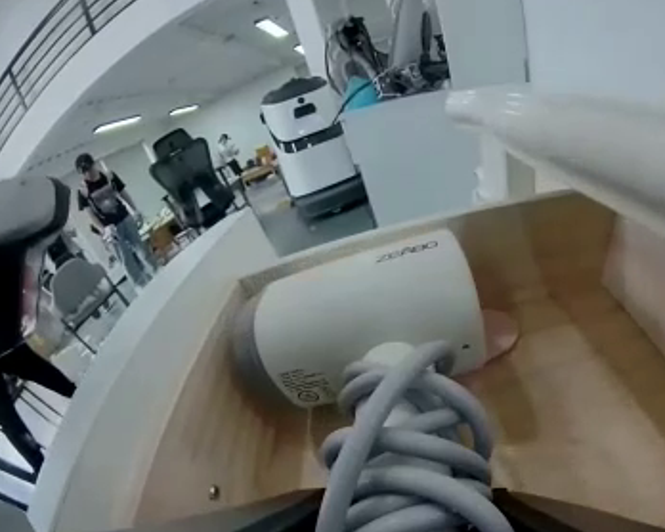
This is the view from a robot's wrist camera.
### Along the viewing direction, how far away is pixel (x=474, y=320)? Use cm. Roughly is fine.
10

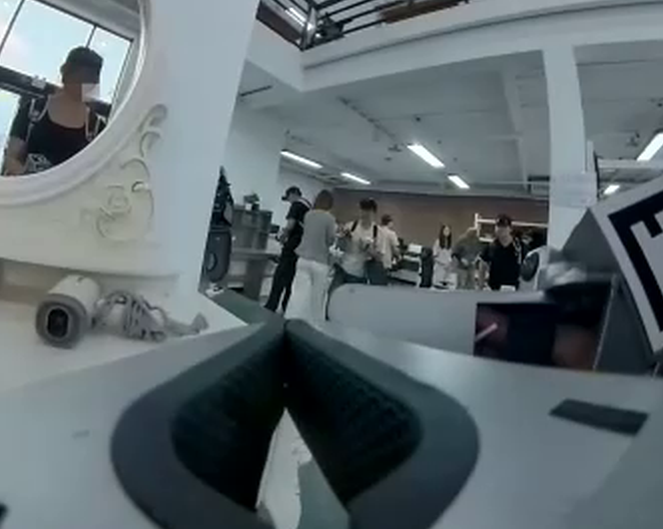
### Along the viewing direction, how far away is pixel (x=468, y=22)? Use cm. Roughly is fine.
180

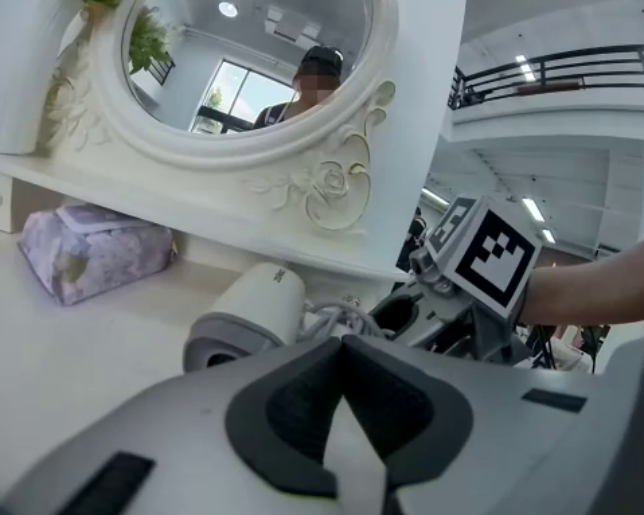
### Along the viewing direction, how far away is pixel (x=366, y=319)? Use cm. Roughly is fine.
18

